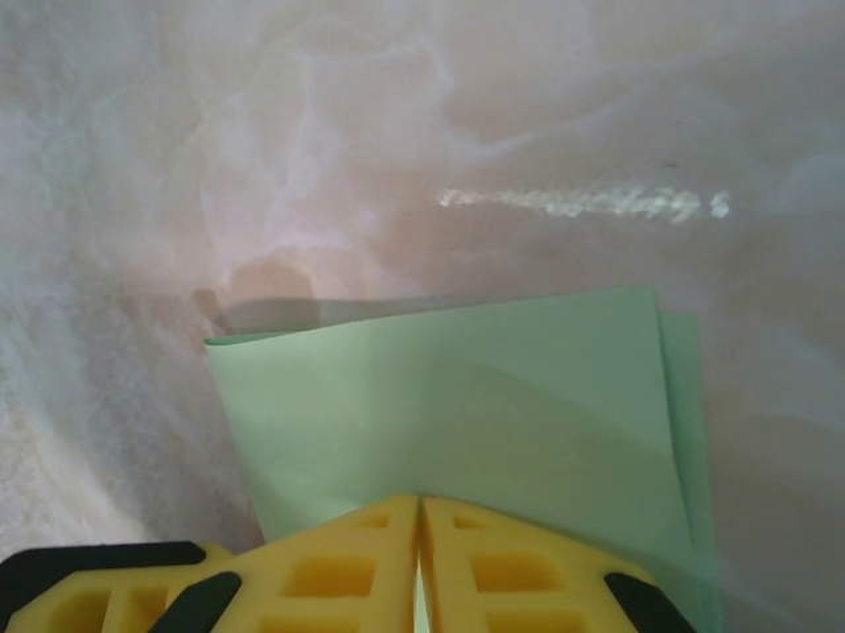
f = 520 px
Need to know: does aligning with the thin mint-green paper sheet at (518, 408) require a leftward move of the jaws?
no
